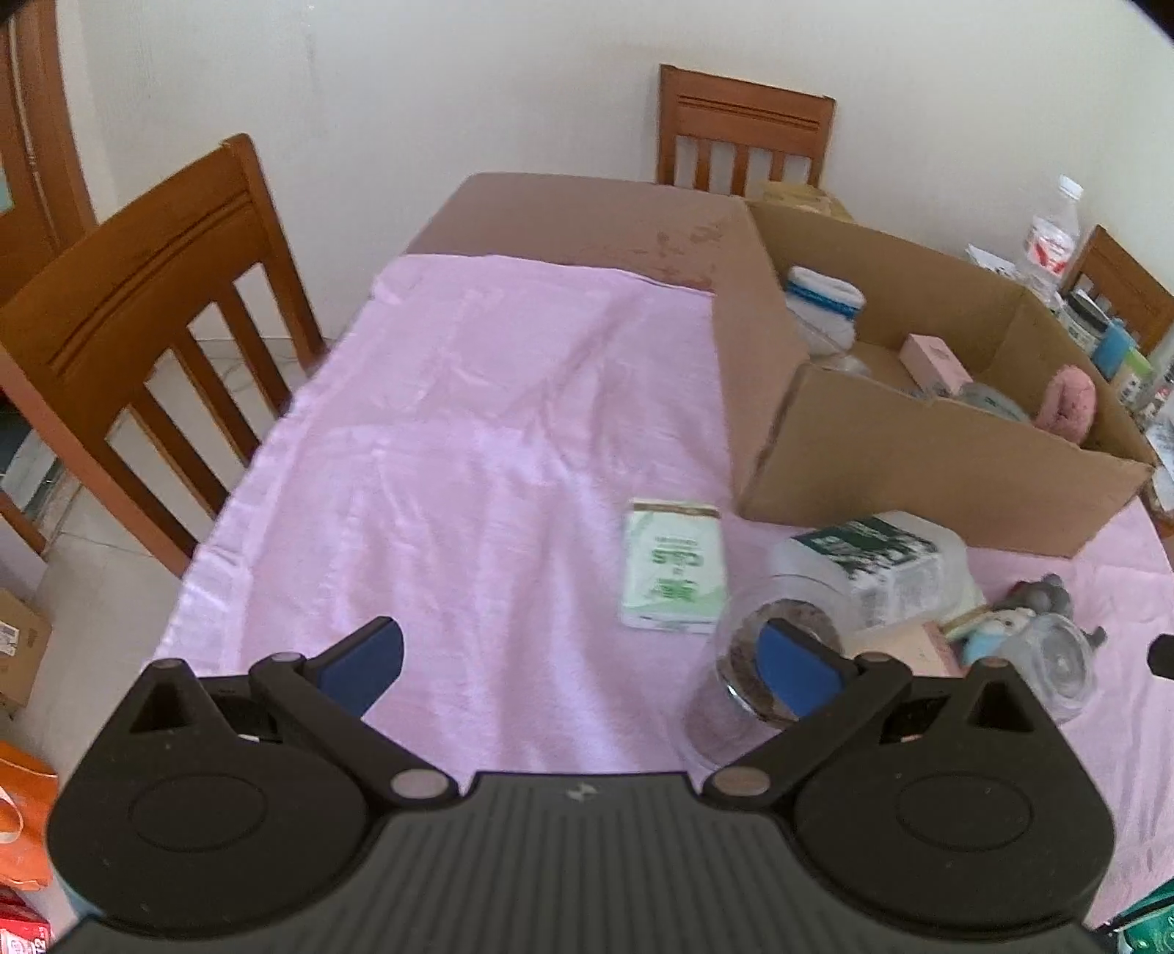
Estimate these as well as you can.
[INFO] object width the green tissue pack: 1.9 inches
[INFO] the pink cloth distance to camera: 11.9 inches
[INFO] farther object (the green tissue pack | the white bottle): The green tissue pack
